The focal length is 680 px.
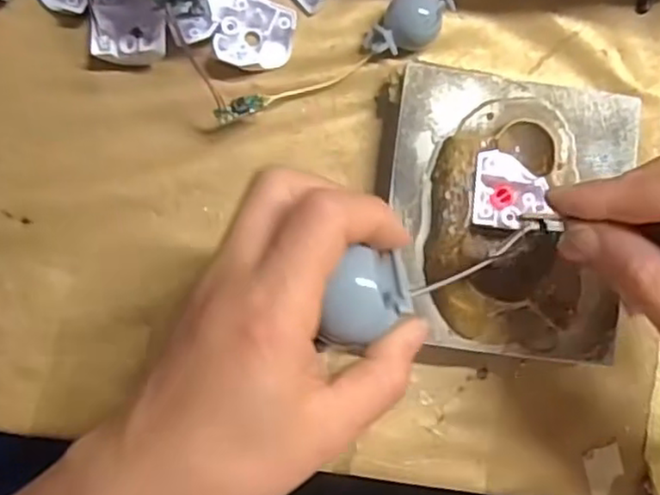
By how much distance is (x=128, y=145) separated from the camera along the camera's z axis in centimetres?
29.7

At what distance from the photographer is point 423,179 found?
282 millimetres

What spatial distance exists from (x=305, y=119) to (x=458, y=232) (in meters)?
0.087

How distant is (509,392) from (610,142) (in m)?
0.117

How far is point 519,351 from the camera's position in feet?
0.926

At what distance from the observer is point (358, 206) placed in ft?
0.669

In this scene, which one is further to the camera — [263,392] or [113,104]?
[113,104]

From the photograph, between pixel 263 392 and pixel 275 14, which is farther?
pixel 275 14

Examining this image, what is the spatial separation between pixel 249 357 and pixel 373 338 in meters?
0.050

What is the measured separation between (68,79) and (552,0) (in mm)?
223

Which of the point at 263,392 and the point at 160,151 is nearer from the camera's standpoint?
the point at 263,392

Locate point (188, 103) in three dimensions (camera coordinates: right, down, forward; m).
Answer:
(-0.062, -0.064, 0.302)

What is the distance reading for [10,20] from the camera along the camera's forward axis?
302 millimetres

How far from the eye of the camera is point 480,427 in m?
0.301

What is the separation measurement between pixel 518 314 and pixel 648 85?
0.421ft

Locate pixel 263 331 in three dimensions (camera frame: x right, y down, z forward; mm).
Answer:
(-18, 23, 191)

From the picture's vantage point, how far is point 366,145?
308 mm

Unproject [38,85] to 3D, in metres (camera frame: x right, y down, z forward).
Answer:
(-0.127, -0.070, 0.299)

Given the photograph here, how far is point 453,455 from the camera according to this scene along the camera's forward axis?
0.984ft

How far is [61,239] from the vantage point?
0.965 ft

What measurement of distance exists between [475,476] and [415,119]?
15.8 centimetres
